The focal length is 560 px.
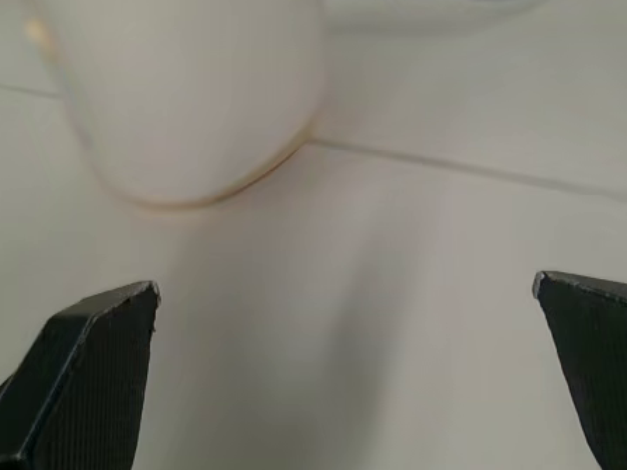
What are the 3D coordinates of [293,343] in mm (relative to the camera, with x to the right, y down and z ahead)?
(-8, 43, 218)

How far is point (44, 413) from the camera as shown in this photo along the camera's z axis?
5.8 cm

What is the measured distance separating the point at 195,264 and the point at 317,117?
0.107 meters

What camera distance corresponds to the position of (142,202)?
260 mm

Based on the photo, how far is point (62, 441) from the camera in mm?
60

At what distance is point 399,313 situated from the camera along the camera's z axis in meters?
0.225

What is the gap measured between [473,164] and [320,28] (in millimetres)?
99

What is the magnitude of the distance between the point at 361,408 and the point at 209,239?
10.3cm

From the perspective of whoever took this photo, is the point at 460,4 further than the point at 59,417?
Yes

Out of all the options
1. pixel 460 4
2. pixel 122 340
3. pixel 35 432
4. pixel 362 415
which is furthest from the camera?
pixel 460 4

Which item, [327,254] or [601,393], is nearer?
[601,393]

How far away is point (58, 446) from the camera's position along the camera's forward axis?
0.195ft

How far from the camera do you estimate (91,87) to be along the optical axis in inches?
8.41

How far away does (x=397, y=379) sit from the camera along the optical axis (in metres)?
0.207

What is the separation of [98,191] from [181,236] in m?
0.053

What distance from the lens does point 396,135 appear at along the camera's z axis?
0.288 metres

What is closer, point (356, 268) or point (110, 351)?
point (110, 351)

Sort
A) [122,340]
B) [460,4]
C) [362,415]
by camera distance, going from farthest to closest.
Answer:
[460,4], [362,415], [122,340]

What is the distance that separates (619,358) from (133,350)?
72 mm

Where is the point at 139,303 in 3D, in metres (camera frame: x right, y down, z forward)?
(-0.029, 0.012, 0.092)

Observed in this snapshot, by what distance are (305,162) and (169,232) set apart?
76mm

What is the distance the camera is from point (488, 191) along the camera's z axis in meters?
0.266

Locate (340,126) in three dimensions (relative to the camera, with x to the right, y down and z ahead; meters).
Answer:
(0.014, -0.056, 0.293)
